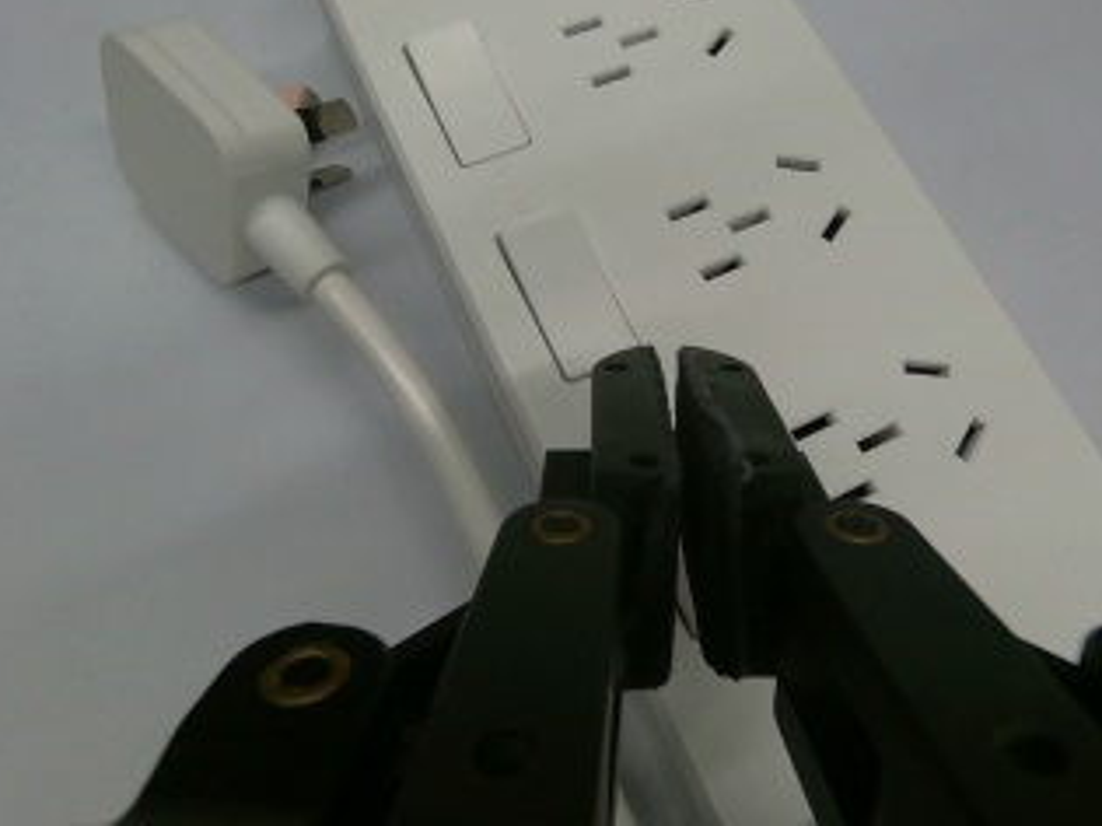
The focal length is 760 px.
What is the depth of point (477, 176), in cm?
13.2
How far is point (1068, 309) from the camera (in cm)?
16.3
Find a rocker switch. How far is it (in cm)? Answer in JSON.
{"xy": [564, 292], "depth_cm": 12.6}
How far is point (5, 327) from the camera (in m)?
0.14
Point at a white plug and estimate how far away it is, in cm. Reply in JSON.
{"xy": [197, 152], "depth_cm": 12.3}
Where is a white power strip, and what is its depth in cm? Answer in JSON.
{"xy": [851, 264], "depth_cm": 13.2}
